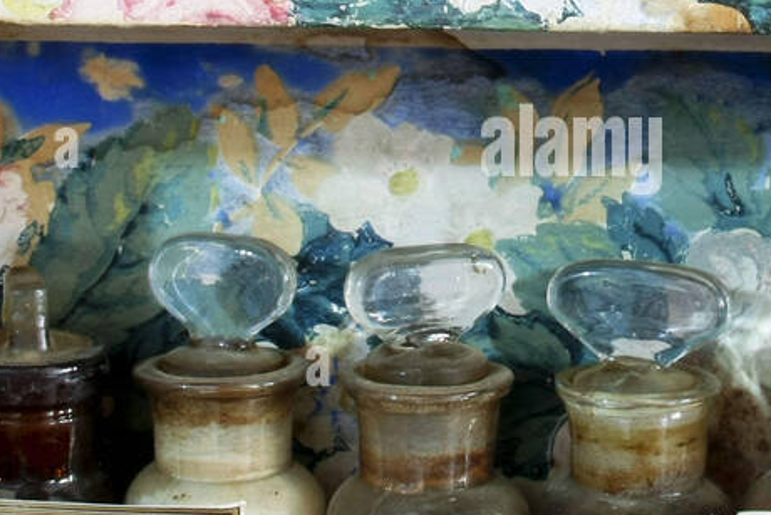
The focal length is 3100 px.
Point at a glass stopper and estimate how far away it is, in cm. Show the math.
Position in the image: (639, 309)
Opposite edges: (550, 299), (729, 317)
Size in pixels = sqrt((729 - 550)**2 + (317 - 299)**2) = 180 px
Physical size ~ 4.4 cm
Distance = focal length * physical size / size in pixels = 3100 * 4.4 / 180 = 75.8 cm
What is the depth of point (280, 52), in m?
0.802
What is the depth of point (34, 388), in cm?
75.4
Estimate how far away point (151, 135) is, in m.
0.803
